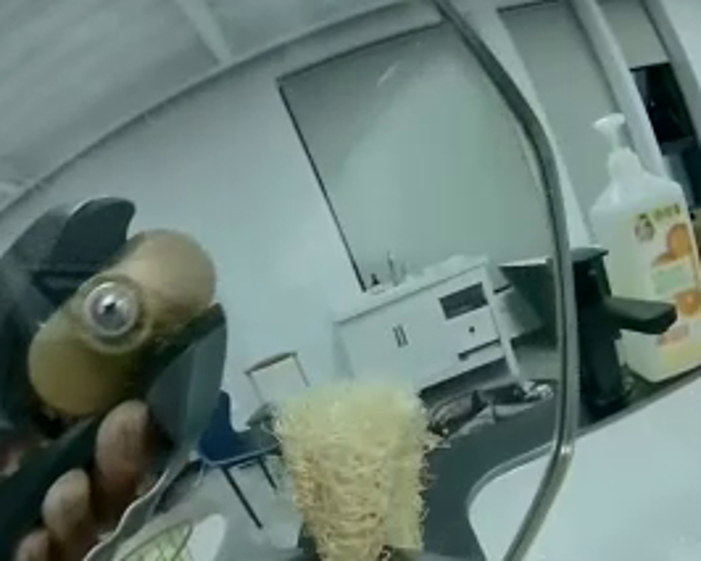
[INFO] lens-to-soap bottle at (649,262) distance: 38cm
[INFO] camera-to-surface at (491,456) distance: 41cm
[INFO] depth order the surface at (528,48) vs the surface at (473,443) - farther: the surface at (528,48)
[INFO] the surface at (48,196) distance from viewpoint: 304cm
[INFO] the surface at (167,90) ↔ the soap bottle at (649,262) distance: 338cm
